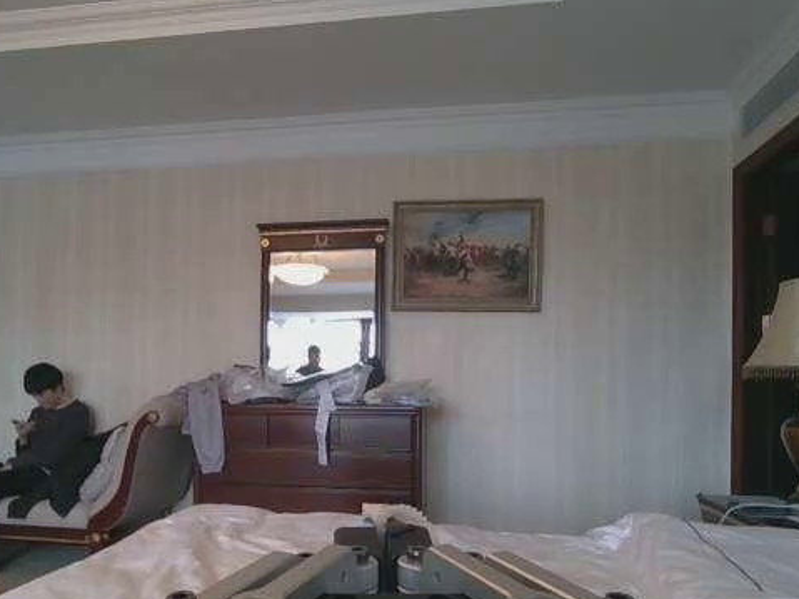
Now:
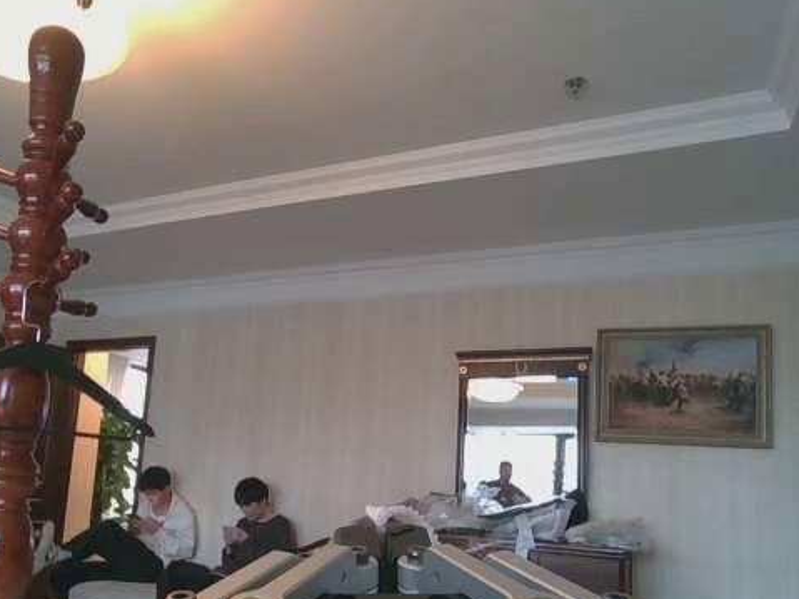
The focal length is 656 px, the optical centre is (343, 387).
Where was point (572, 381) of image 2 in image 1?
[370, 254]
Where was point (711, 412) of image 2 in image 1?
[492, 280]
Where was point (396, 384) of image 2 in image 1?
[196, 259]
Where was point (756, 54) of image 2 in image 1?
out of view
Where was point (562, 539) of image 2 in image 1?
[361, 402]
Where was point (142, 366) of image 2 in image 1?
out of view
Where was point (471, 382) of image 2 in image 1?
[273, 257]
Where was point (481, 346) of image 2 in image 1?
[281, 218]
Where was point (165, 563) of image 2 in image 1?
out of view
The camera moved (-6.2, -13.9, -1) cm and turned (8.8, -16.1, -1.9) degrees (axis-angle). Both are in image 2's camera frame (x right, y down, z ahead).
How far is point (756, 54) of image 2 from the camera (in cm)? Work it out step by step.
Same point in image 1: out of view, so can't triangulate
Estimated depth ≈ 224.1 cm
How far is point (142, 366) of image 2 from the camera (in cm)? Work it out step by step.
Same point in image 1: out of view, so can't triangulate
Estimated depth ≈ 507.9 cm
